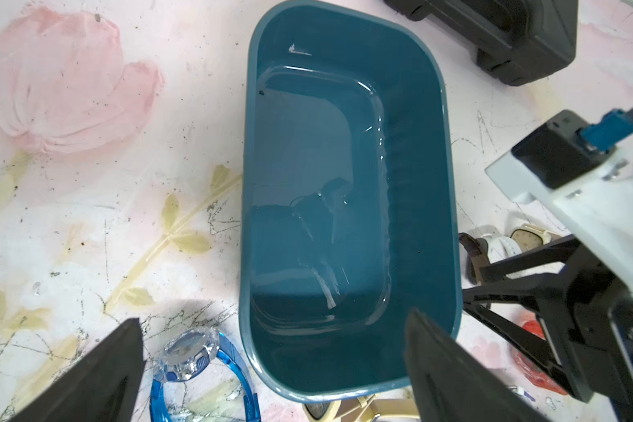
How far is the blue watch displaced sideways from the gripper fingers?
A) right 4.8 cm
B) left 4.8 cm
B)

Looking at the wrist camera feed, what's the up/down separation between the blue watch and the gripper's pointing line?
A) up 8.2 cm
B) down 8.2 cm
B)

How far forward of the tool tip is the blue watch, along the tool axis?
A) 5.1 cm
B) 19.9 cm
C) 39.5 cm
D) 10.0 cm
A)

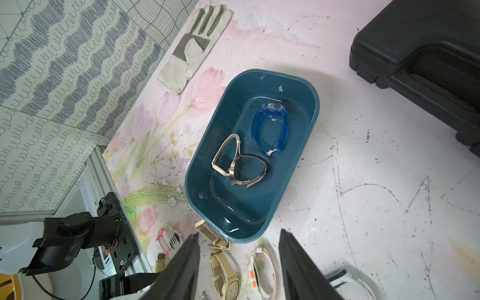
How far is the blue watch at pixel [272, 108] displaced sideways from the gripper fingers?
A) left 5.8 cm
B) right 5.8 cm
B)

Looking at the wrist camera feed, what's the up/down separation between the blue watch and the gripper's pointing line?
Up 1.4 cm

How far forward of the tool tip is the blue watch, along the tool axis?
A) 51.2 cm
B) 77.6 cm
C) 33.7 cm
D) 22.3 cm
D)

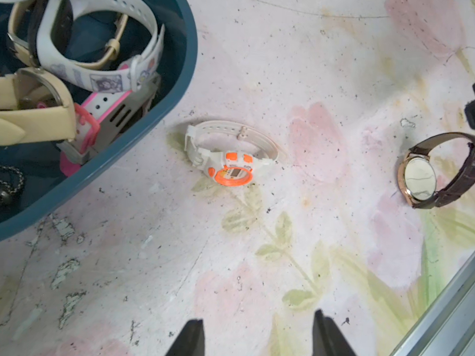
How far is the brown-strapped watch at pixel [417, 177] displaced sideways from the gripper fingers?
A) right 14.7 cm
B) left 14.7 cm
A)

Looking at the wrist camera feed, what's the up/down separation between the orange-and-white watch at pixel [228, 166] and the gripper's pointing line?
Up 0.3 cm

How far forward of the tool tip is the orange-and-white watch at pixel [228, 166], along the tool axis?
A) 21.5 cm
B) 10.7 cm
B)

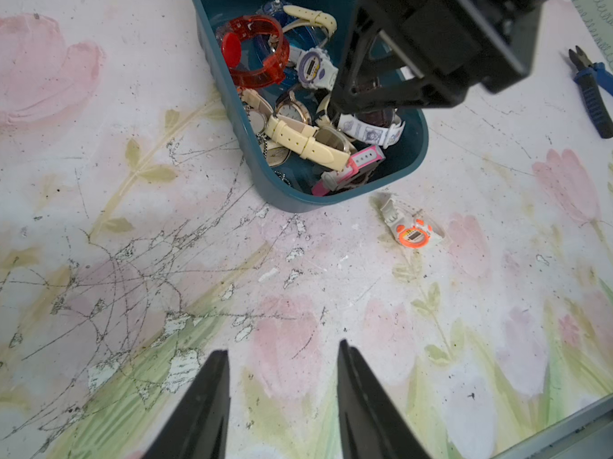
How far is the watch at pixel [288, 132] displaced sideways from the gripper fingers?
Right 0.4 cm

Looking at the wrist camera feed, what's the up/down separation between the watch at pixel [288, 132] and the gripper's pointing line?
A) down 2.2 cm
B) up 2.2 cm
B)

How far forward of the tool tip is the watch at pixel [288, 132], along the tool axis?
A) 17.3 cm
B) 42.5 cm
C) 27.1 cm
A)

